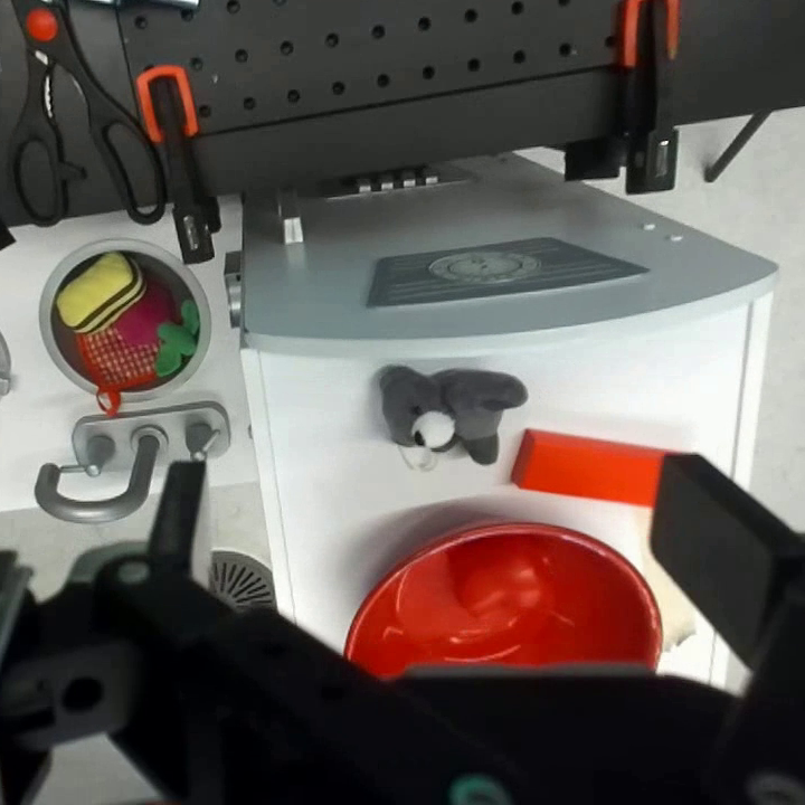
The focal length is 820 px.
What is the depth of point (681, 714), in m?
0.089
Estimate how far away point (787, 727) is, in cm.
7.7
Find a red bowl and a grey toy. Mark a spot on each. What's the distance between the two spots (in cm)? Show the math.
Red bowl: at (514, 594), depth ≈ 41.4 cm
Grey toy: at (445, 409), depth ≈ 37.3 cm
Offset across the image ≈ 10.3 cm
Depth offset = 41.4 - 37.3 = 4.1 cm
Distance = sqrt(offset across the image^2 + depth offset^2) = sqrt(10.3^2 + 4.1^2) = 11.1 cm
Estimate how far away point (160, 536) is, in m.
0.126
